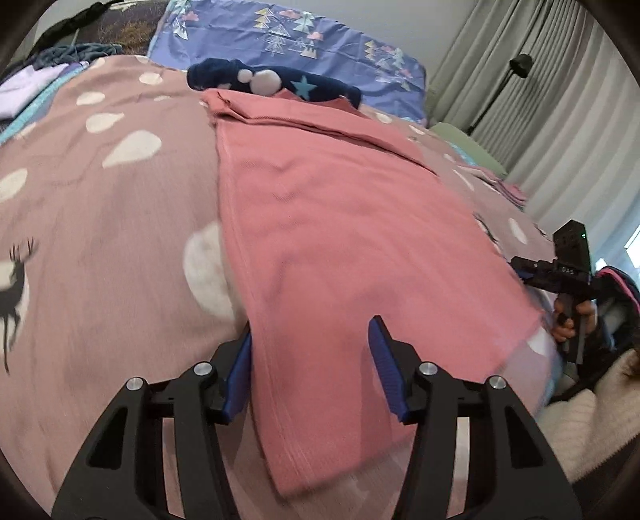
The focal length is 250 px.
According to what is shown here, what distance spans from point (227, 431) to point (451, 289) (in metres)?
0.19

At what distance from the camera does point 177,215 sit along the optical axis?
5.38 inches

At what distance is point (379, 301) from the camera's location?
0.15m

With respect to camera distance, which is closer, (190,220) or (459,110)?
(190,220)

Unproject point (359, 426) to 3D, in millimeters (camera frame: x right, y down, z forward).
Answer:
(19, 81, 97)

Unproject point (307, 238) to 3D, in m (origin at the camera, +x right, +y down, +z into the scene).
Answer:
(-0.008, -0.013, 0.164)

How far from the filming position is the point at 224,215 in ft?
0.49

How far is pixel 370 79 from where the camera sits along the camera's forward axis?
3.311ft

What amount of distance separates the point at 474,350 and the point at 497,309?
7.8 centimetres

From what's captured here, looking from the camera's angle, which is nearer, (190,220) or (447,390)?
(447,390)

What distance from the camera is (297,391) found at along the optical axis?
101mm

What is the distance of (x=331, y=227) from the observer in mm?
179

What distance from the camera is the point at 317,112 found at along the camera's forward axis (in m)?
0.34

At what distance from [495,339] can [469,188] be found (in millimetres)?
373

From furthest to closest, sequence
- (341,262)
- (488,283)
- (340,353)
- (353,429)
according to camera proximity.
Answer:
(488,283)
(341,262)
(340,353)
(353,429)

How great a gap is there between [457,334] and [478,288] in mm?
78

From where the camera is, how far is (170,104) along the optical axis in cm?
26.1

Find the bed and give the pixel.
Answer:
(104, 208)
